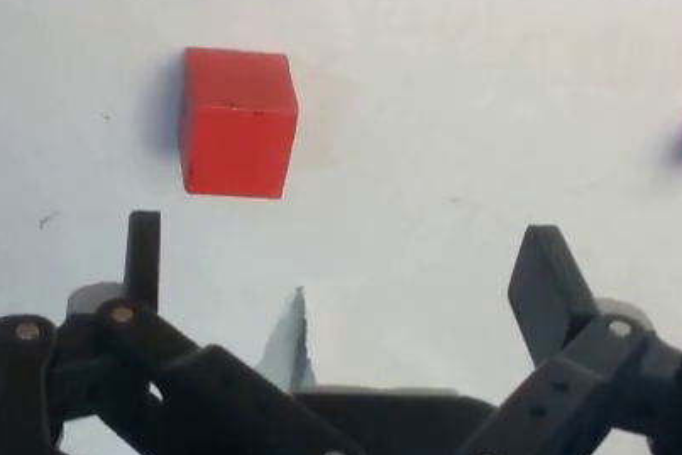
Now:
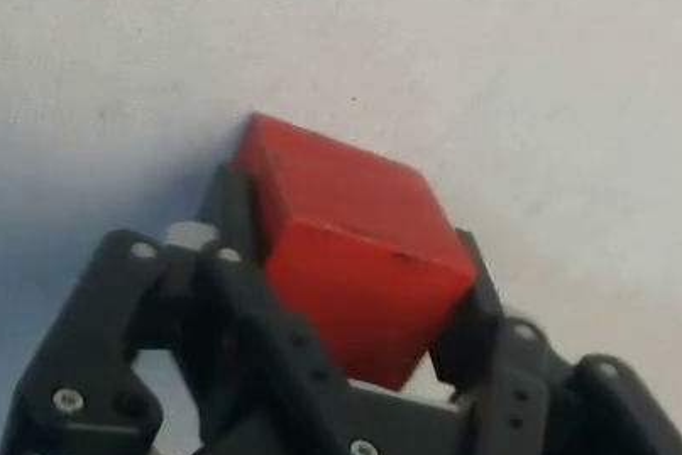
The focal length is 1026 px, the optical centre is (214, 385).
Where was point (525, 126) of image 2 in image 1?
[392, 37]
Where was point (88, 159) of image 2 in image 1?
[162, 76]
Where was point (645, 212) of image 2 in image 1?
[472, 76]
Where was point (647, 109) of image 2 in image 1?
[459, 21]
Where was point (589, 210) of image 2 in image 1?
[439, 78]
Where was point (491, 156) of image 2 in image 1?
[376, 54]
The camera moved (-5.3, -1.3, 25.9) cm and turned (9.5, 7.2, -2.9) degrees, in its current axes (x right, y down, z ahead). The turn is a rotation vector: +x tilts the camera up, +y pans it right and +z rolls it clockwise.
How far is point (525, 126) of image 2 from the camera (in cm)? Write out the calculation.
Same point in image 1: (392, 37)
Lens distortion: small
Corrected for the turn = (392, 37) rotated by (-9.5, -7.2, 2.9) degrees = (269, 227)
Parallax in x = 269 - 525 = -256 px
Pixels from centre = 269 - 214 = 55 px
Depth = (focal length * move right - pixels from centre * move ahead) / parallax = (1026 * (-5.3) - 55 * 25.9) / (-256) = (-5437.8 - 1424.5) / (-256) = -6862.3 / (-256) = 26.8 cm
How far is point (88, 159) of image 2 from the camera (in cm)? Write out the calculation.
Same point in image 1: (162, 76)
Lens distortion: small
Corrected for the turn = (162, 76) rotated by (-9.5, -7.2, 2.9) degrees = (46, 246)
Parallax in y = 246 - 159 = 87 px
Pixels from centre = 246 - 385 = -139 px
Depth = (focal length * move down - pixels from centre * move ahead) / parallax = (1026 * (-1.3) - (-139) * 25.9) / 87 = (-1333.8 - (-3600.1)) / 87 = 2266.3 / 87 = 26.0 cm
